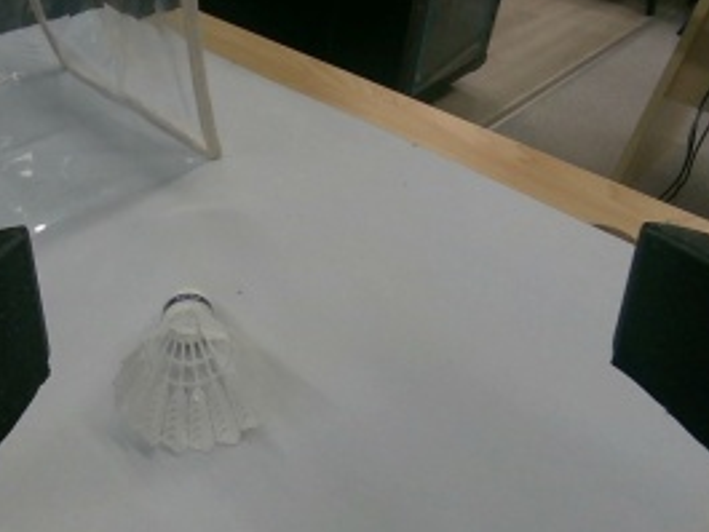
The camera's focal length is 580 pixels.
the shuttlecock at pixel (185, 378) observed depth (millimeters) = 269
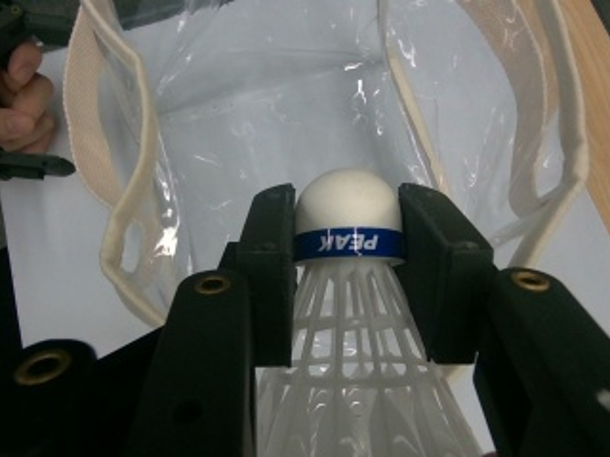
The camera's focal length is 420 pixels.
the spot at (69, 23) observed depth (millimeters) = 295
